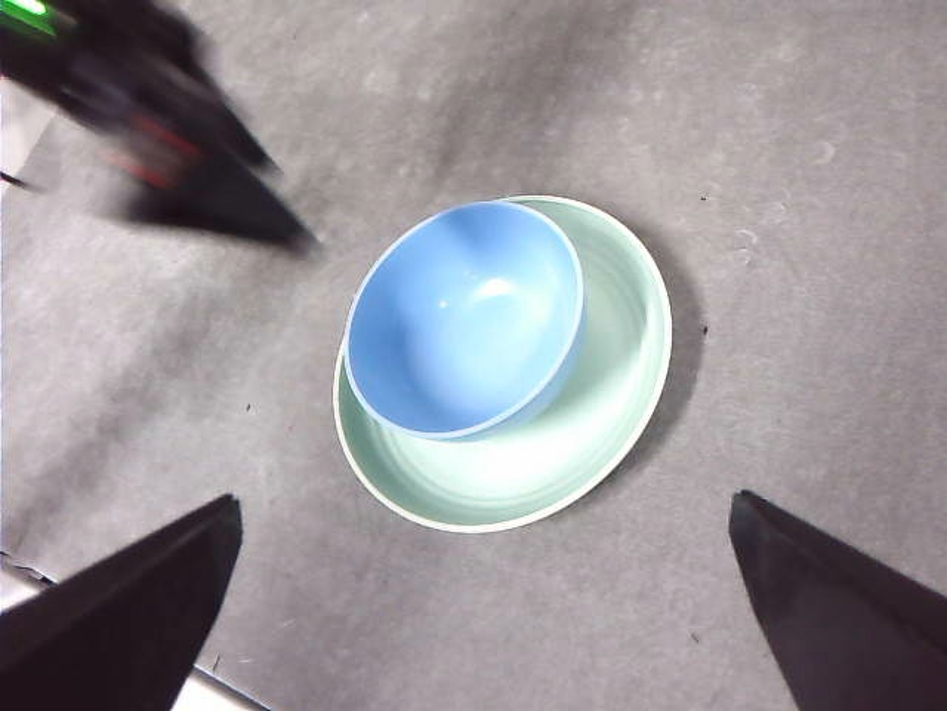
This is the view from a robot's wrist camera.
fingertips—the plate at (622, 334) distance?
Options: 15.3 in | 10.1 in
10.1 in
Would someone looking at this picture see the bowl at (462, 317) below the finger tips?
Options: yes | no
no
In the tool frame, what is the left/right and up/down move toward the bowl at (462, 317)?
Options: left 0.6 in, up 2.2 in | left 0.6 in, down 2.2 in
left 0.6 in, down 2.2 in
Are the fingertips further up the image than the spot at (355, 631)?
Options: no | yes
yes
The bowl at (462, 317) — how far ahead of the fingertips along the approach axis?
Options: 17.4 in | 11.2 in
11.2 in
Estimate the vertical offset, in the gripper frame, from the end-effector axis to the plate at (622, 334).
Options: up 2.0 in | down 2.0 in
down 2.0 in
